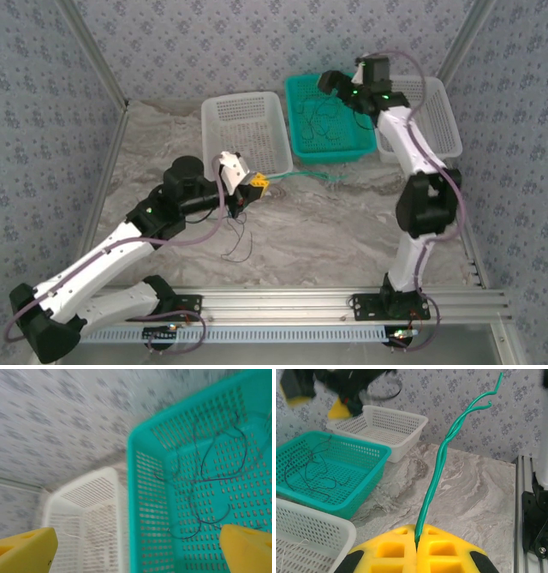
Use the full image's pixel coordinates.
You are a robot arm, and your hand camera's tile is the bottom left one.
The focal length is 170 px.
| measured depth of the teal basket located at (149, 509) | 12.0 inches |
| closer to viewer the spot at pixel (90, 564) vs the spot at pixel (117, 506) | The spot at pixel (117, 506) |
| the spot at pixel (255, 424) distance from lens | 11.6 inches |
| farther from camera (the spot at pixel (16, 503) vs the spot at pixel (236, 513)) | The spot at pixel (16, 503) |
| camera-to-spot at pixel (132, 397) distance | 11.9 inches |
